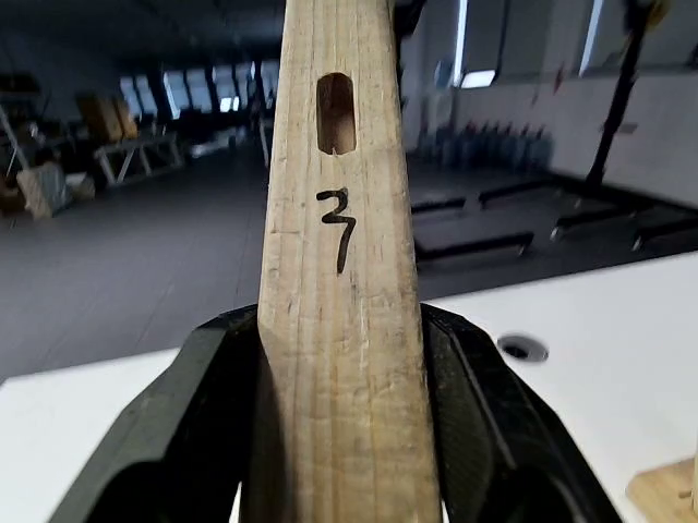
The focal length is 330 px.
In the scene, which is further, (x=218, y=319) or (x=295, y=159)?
(x=295, y=159)

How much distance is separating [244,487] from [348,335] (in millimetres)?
38

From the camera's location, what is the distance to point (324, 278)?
0.271 ft

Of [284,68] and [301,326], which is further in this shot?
[284,68]

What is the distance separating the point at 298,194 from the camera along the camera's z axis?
0.093m

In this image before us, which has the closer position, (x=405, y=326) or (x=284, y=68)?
(x=405, y=326)

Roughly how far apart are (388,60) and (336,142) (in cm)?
3.2

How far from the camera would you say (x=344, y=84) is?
10.9cm

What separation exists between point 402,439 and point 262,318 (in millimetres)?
42

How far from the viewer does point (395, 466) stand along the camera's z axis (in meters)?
0.066

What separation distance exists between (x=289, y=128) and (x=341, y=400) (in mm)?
81

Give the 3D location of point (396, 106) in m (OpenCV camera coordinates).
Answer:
(0.015, -0.055, 0.102)

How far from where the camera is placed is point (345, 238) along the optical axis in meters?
0.086

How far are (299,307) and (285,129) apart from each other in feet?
0.191

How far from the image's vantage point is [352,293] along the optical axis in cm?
8.0

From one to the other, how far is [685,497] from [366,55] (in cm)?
34.6

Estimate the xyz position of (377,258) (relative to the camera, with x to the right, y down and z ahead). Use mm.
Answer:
(7, -7, 83)

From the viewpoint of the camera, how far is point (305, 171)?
0.095m

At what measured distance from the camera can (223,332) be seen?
0.067m

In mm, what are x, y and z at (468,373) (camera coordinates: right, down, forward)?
(22, 16, 61)

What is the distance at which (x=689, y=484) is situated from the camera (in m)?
0.234
